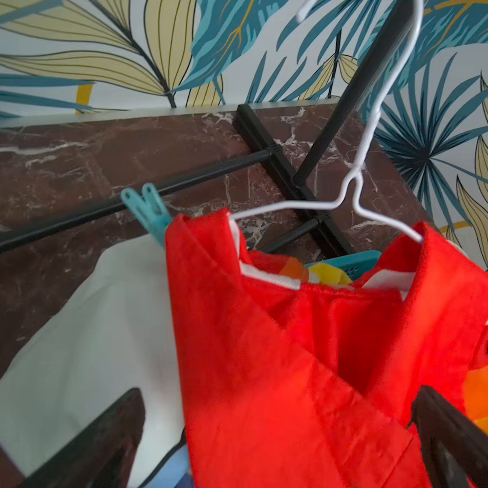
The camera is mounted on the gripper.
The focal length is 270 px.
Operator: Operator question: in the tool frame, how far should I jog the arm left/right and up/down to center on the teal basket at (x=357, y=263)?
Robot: 0.113 metres to the right and 0.115 metres down
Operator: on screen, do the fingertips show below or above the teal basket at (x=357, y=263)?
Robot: below
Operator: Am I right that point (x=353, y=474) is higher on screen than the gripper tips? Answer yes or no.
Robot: no
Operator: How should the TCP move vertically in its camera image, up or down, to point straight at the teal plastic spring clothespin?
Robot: up
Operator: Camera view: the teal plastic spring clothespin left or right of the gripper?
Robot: left
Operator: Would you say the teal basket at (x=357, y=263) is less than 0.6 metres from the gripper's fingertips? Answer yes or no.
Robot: yes
